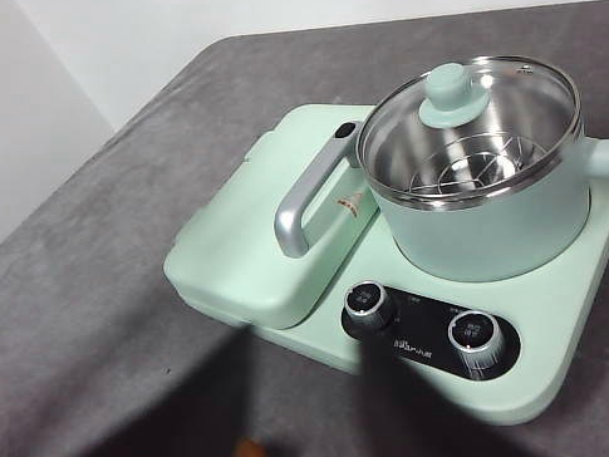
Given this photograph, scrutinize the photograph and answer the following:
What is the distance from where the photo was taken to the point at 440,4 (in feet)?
2.675

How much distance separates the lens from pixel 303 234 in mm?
458

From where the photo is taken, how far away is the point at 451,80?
37.8 centimetres

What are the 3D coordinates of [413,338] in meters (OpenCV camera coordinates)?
(0.077, 0.078, 0.406)

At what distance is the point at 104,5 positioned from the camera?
1.230 m

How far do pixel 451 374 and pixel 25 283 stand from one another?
0.618 meters

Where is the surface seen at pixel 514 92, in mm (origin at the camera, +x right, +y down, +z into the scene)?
(157, -102, 421)

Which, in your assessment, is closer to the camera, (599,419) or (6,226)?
(599,419)

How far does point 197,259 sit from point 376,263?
0.536 feet

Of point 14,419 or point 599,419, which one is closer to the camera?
point 599,419

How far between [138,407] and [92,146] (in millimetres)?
1241

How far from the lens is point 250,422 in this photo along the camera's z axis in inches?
18.95

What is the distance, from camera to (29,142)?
4.908ft

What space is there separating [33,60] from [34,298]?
944 mm

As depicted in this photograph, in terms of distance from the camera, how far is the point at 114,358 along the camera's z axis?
0.600 metres

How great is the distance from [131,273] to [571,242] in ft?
1.629

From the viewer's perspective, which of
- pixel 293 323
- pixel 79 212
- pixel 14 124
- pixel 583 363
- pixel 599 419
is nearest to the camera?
pixel 599 419

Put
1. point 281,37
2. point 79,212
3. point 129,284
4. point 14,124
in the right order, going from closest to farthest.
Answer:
point 129,284, point 79,212, point 281,37, point 14,124

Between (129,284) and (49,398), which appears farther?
(129,284)

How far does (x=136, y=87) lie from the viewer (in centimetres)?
142.8

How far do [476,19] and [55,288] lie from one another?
0.670 meters

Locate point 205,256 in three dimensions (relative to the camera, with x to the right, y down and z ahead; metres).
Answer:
(-0.090, 0.026, 0.515)

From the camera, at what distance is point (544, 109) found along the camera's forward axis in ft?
1.329
